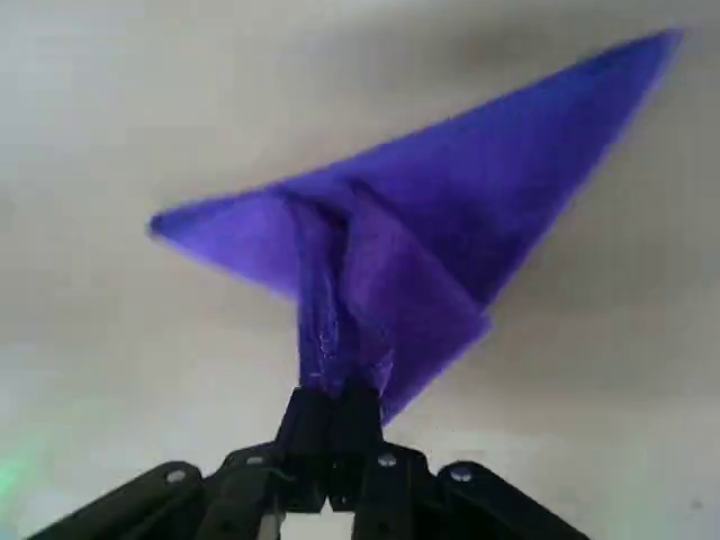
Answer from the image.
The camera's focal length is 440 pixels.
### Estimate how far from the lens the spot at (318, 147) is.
22.2 centimetres

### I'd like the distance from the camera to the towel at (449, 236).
22.9 centimetres

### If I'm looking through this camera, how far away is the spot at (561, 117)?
18.8 centimetres

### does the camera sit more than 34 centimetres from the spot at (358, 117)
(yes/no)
No

